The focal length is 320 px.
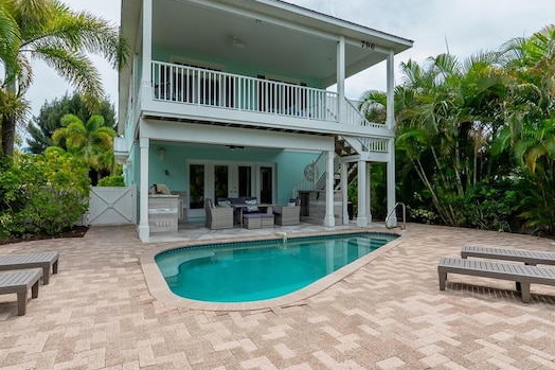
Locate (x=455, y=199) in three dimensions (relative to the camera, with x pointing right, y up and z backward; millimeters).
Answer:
(6412, -530, -11675)

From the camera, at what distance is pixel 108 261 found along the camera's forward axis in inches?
247

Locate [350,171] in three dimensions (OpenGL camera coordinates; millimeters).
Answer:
(3296, 636, -14656)

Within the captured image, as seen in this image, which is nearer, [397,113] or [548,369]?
[548,369]

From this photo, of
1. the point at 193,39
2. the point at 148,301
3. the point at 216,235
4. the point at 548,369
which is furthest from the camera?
the point at 193,39

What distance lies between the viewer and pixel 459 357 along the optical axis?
2.86 m

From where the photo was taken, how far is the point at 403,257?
23.0 feet

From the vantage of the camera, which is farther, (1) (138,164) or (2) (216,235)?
(1) (138,164)

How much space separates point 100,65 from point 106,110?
23750mm

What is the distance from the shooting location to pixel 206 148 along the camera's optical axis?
45.2 ft

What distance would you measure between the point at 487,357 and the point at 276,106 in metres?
9.37

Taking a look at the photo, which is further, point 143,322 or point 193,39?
point 193,39

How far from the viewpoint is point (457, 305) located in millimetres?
4151

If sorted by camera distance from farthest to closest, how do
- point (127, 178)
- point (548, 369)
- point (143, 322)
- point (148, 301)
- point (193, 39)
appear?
point (127, 178)
point (193, 39)
point (148, 301)
point (143, 322)
point (548, 369)

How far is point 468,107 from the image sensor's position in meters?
11.0

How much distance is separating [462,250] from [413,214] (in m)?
7.99

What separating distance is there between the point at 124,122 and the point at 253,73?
9723 mm

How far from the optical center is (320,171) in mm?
14986

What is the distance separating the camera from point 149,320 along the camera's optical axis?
11.7ft

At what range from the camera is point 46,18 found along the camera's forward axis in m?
8.83

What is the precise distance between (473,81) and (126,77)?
46.4 ft

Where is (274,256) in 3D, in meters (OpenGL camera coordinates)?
(-0.08, -1.82, -8.17)

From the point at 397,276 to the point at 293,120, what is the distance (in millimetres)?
6328
